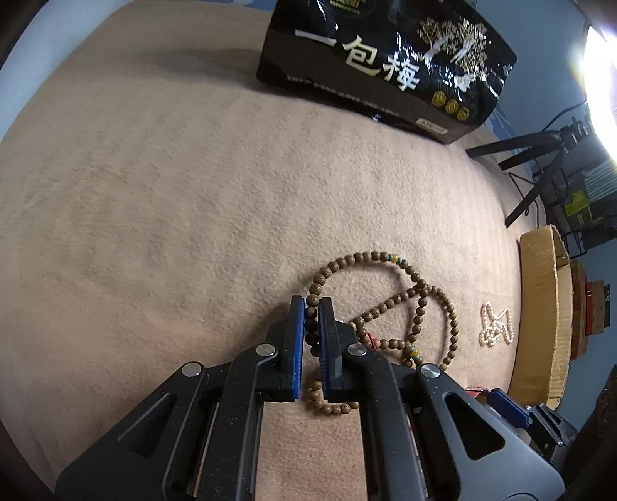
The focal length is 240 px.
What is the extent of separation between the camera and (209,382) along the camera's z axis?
0.064 meters

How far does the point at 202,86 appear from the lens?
0.479ft

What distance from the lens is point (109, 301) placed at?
92mm

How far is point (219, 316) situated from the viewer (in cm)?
11.3

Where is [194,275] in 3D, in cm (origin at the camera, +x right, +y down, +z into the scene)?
(-6.0, 1.7, 11.4)

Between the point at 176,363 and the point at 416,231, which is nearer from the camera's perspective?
the point at 176,363

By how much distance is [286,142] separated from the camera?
156 millimetres

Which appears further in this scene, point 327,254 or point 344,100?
point 344,100

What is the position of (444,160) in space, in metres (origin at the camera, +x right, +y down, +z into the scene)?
(0.151, -0.092, 0.223)

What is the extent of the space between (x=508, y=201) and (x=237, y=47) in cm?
42.6

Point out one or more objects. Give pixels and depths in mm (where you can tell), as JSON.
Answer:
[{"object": "long brown wooden bead necklace", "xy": [415, 304]}, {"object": "tan felt mat", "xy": [173, 212], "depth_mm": 118}]

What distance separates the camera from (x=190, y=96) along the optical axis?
0.459 feet

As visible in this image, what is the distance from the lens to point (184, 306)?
0.108 metres

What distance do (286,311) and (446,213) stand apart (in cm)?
17.1

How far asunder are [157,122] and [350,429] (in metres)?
0.243

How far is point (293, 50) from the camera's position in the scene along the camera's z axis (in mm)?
130

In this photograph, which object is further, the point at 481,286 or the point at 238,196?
the point at 481,286

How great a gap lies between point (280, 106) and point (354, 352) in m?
0.174
